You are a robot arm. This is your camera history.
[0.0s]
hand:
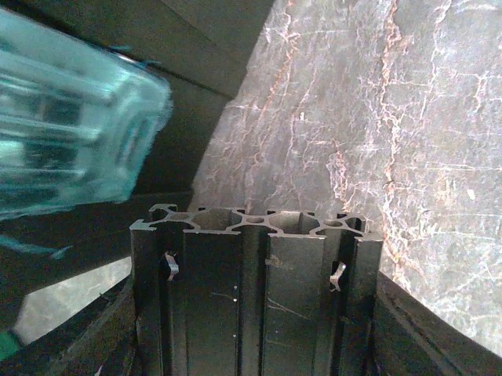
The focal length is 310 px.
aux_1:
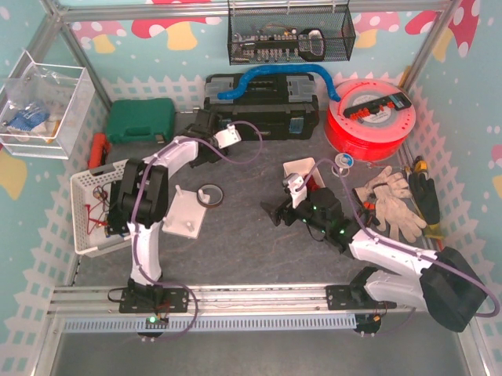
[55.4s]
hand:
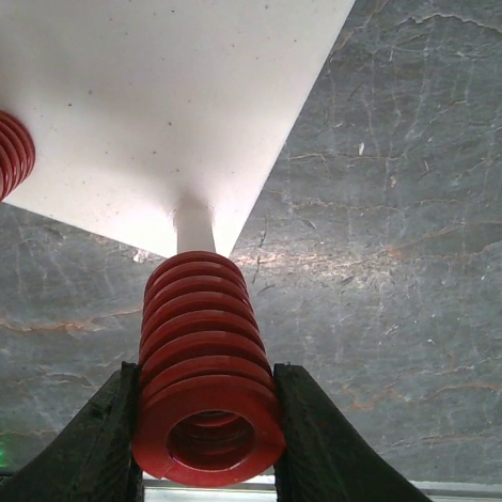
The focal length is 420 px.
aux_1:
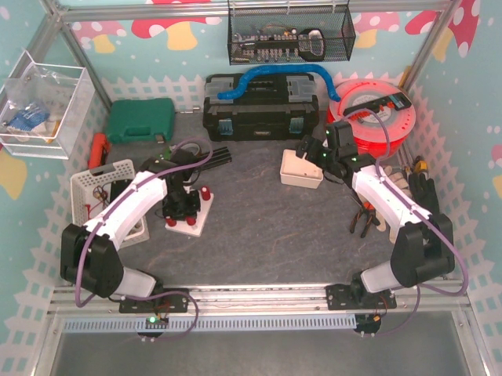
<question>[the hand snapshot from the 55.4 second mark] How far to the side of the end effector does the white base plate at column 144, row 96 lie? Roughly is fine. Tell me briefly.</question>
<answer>About 3 centimetres to the left.</answer>
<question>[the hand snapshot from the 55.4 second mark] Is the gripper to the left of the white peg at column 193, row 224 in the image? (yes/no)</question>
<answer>no</answer>
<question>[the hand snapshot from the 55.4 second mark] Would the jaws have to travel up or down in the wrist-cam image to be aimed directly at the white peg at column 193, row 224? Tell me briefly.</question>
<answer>Up in the wrist-cam view.</answer>
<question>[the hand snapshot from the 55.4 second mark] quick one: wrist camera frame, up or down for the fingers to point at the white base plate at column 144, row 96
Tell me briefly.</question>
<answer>Up, as the camera sees it.</answer>
